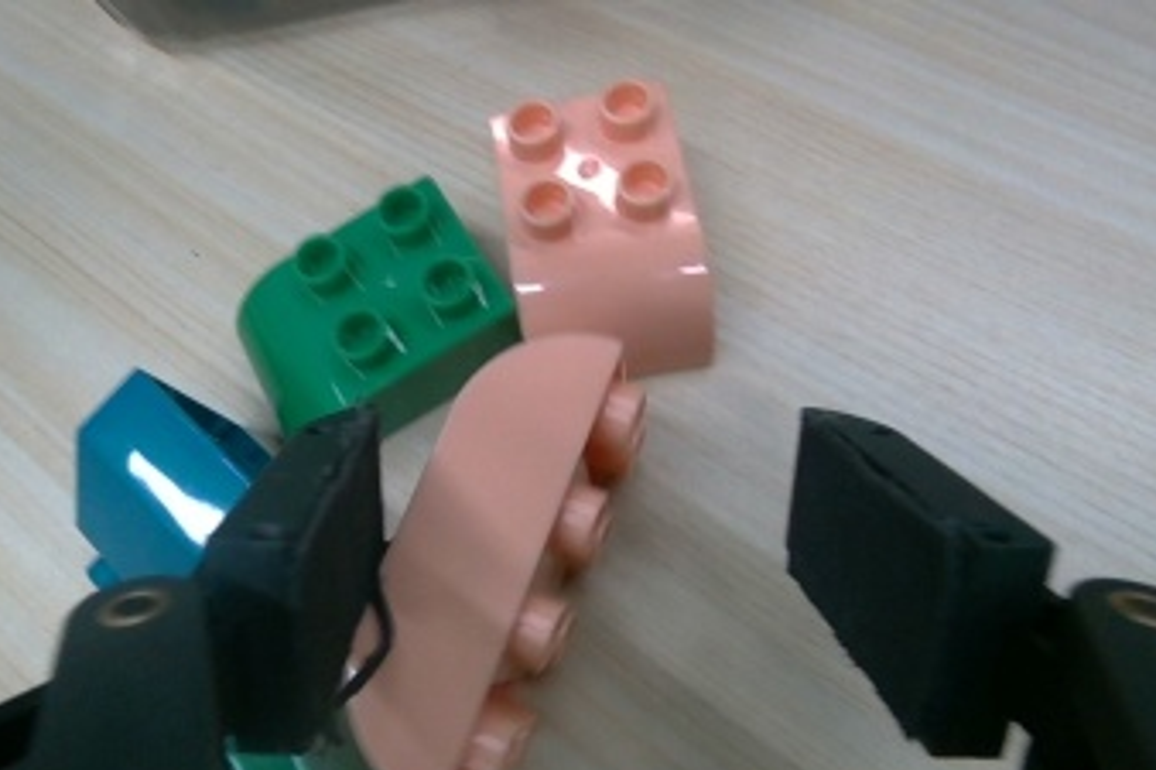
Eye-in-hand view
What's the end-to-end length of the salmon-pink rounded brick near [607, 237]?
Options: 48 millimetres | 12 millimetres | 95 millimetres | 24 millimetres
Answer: 48 millimetres
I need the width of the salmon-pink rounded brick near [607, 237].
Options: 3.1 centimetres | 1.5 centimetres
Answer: 3.1 centimetres
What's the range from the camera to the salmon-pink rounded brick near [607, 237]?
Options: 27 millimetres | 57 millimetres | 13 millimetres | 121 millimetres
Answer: 121 millimetres
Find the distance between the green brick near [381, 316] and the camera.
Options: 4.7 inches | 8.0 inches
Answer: 4.7 inches
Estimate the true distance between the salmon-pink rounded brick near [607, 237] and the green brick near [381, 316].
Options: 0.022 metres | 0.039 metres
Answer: 0.039 metres
